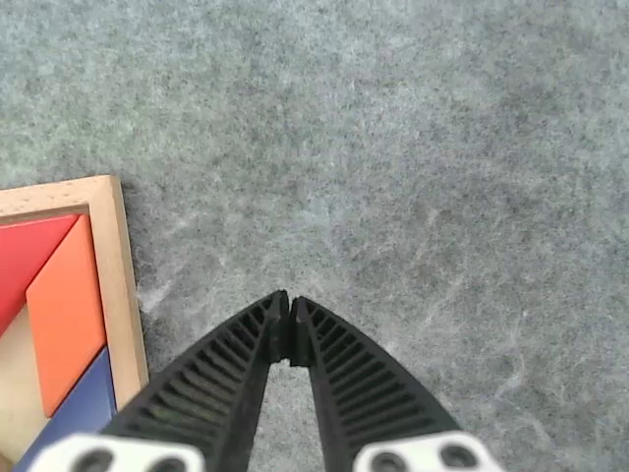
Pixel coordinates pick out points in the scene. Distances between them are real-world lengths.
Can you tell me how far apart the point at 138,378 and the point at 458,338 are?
0.122 meters

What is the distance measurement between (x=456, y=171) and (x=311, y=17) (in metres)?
0.085

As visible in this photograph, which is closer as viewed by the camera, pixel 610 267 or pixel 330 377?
pixel 330 377

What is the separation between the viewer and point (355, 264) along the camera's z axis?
0.174m

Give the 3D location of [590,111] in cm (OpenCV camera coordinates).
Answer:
(10.7, -5.0, 17.9)

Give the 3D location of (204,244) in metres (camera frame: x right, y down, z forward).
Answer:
(-0.047, 0.003, 0.173)

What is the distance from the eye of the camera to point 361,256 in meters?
0.174

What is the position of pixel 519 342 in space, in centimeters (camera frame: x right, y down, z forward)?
(7.6, 4.1, 17.3)

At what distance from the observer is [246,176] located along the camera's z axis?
0.175 metres

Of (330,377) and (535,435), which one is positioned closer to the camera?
(330,377)

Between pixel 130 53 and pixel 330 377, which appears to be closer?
pixel 330 377

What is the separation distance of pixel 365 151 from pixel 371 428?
118mm

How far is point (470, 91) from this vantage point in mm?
179

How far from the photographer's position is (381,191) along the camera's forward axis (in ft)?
0.578

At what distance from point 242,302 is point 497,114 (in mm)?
126

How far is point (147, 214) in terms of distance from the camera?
0.174 metres

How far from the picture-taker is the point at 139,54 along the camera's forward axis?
0.177 m

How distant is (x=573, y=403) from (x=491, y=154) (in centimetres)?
10.2

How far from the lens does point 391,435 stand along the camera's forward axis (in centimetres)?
8.0

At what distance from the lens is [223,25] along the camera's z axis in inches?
7.02

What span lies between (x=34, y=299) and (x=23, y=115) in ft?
0.241
